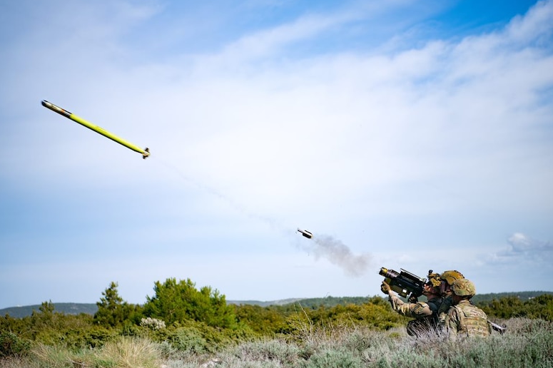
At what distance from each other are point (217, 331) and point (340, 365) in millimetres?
10170

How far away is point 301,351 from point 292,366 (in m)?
0.69

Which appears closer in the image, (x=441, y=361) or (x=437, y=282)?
(x=441, y=361)

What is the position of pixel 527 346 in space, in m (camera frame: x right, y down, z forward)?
(4.16, 2.71, 8.39)

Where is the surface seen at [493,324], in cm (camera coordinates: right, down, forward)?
(450, 291, 1049)

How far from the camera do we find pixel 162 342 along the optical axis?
14.5 m

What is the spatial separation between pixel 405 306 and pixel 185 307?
14.1 meters

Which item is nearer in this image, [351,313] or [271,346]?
[271,346]

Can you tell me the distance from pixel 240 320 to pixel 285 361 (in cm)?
1785

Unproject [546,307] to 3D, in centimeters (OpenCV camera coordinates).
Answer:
(1387, 638, 2604)

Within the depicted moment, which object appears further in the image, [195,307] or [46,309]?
[46,309]

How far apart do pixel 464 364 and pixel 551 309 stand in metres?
20.7

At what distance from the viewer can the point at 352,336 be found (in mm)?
11273

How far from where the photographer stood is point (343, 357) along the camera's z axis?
28.4 feet

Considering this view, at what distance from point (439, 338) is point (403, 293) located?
233 centimetres

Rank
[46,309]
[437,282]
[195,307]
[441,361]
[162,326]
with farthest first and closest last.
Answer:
1. [46,309]
2. [195,307]
3. [162,326]
4. [437,282]
5. [441,361]

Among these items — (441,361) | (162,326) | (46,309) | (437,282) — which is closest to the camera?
(441,361)

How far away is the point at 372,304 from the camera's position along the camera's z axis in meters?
27.6

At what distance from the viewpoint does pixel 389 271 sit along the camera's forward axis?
11603mm

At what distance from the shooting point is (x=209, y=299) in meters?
23.3

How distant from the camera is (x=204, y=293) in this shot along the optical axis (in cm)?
2339

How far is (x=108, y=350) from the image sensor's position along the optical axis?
37.2 ft

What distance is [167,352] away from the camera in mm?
13571
